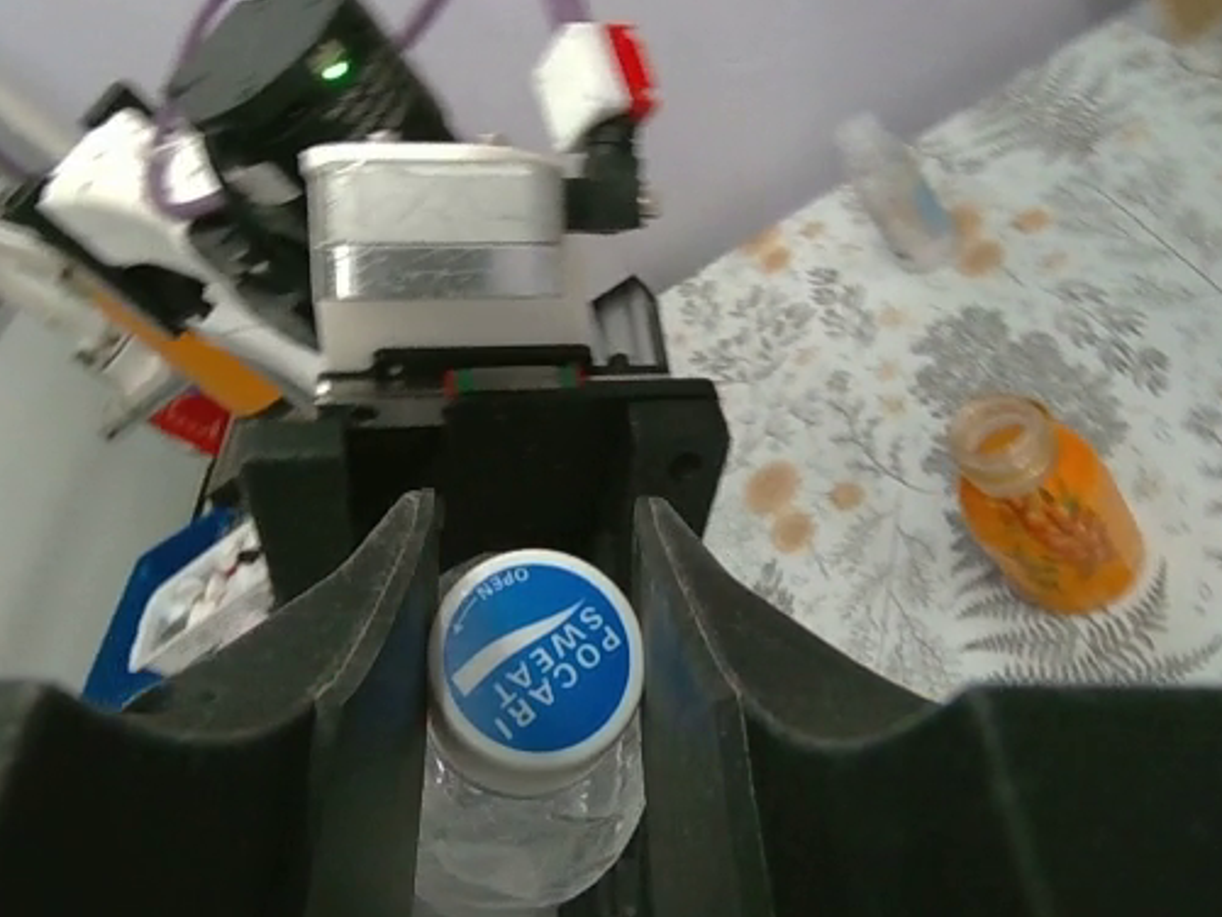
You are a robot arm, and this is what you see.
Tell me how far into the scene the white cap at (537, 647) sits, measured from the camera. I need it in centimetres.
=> I'd estimate 11.2 cm.
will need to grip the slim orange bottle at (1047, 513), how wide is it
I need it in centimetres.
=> 6.1 cm or so.
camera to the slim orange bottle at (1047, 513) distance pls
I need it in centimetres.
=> The depth is 40.2 cm.
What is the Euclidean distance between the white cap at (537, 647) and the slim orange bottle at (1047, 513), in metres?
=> Roughly 0.359 m.
